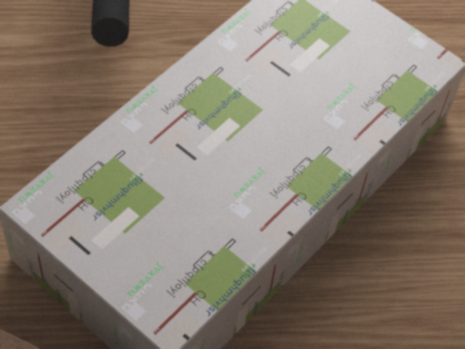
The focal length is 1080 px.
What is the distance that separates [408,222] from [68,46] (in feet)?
0.806

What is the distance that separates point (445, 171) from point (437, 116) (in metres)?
0.034

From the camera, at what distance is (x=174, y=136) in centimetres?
59.6

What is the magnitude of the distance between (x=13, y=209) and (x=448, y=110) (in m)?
0.279

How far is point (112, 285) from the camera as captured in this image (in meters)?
0.545

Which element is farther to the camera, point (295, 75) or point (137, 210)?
point (295, 75)

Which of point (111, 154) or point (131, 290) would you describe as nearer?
point (131, 290)

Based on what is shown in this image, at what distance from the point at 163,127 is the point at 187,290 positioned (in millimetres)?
102

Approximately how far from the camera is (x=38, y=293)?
60.2 cm

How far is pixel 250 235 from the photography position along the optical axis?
56.5 cm

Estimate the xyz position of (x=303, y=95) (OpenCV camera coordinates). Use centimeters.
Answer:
(4.1, -4.5, 61.7)

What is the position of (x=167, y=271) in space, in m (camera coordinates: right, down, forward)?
(-0.033, 0.050, 0.551)

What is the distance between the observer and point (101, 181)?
0.578 m

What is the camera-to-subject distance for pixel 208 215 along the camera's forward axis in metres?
0.570

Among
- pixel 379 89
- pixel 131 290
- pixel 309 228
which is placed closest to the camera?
pixel 131 290

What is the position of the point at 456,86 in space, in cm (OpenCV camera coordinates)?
(13.5, -5.3, 65.0)

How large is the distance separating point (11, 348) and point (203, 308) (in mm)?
99

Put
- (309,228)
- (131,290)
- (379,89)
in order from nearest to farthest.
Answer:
(131,290) → (309,228) → (379,89)

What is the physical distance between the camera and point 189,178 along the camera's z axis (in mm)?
582

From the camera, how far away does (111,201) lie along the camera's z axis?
57.1 cm

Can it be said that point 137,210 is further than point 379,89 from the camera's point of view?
No

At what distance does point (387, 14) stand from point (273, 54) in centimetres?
7.8

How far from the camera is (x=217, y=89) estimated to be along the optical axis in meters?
0.616
